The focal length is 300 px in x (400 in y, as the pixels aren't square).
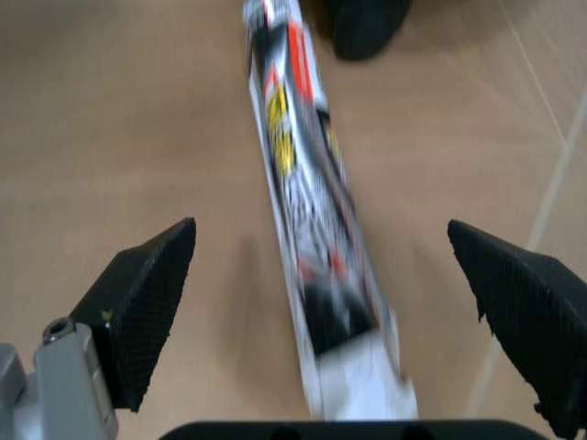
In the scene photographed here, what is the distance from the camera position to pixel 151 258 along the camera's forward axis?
0.090 meters

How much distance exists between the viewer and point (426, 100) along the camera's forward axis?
248mm

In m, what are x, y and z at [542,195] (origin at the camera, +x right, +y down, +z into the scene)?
(0.191, -0.016, 0.222)

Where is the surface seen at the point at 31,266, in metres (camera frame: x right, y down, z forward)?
(-0.173, 0.021, 0.196)

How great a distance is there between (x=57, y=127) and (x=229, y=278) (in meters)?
0.169

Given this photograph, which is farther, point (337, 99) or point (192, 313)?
point (337, 99)

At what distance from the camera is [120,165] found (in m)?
0.222

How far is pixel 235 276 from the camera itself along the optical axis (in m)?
0.197

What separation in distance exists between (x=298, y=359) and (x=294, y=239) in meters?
0.060

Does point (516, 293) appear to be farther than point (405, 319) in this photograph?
No

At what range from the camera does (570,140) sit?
0.783 feet

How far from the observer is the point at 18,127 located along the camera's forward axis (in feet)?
0.755

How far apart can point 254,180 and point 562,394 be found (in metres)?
0.184

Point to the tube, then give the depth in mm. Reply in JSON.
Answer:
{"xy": [312, 228], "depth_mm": 161}

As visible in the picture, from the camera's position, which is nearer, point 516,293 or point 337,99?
point 516,293

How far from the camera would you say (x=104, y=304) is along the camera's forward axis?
76 mm

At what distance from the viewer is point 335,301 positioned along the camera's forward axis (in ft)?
0.497
